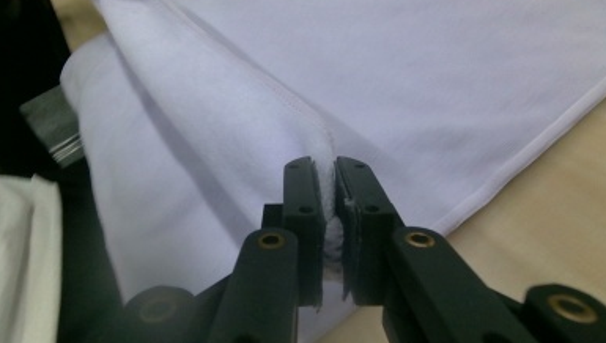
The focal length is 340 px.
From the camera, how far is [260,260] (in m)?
0.06

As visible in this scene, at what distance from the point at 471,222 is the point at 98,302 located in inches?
9.27

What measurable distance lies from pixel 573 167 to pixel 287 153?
13.7 cm

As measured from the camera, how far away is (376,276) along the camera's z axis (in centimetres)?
7.9

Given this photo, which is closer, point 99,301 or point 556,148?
point 556,148

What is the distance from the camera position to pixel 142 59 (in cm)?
22.4

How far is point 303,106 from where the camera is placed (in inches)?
6.33

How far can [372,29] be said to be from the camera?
0.837ft

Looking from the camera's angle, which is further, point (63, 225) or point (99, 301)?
point (63, 225)

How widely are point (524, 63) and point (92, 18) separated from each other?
42.0 cm

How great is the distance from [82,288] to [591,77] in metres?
0.34

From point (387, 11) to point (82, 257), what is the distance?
29.7 cm

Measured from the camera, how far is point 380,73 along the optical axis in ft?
0.75

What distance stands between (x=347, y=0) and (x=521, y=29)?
129 mm

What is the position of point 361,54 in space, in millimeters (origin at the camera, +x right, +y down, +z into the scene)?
(41, -83, 242)

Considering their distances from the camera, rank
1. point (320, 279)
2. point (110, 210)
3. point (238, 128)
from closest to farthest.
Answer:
1. point (320, 279)
2. point (238, 128)
3. point (110, 210)

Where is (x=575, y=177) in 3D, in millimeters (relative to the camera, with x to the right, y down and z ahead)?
(127, 2, 162)

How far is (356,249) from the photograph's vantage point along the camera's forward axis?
0.260 feet

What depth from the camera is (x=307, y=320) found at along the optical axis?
0.15 meters

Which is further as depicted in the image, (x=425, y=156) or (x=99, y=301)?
(x=99, y=301)

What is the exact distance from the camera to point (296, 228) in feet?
0.25

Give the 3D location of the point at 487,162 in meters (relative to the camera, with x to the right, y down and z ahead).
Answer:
(0.093, -0.004, 0.175)

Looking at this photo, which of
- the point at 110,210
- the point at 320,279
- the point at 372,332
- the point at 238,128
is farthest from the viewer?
the point at 110,210
